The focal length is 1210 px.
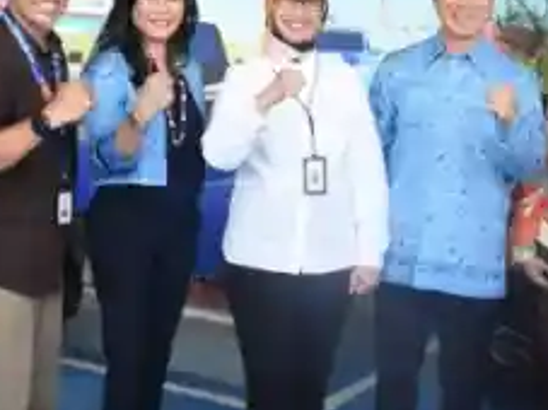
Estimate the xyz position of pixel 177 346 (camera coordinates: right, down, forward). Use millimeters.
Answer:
(-397, 576, 4991)

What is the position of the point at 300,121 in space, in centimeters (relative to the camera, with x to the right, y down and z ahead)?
(6, -21, 298)

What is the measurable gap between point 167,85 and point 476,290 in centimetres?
96

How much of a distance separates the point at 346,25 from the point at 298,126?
251cm

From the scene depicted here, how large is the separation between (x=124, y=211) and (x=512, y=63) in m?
1.08

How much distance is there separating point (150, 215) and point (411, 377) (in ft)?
2.76

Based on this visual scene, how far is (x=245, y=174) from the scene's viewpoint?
3020mm

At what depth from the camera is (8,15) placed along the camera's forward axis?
2.90m

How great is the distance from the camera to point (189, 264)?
3.10 meters

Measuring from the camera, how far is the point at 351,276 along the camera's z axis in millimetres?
3046

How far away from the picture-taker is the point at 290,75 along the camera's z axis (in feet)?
9.61

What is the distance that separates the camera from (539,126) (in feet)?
10.3

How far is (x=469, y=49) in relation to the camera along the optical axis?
10.3ft

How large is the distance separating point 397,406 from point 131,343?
749 mm

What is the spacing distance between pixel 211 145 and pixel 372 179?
16.9 inches

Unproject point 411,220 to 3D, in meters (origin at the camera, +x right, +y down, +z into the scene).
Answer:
(0.35, 0.04, 3.14)

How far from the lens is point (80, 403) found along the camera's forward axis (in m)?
4.25

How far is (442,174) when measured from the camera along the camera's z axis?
10.2 ft
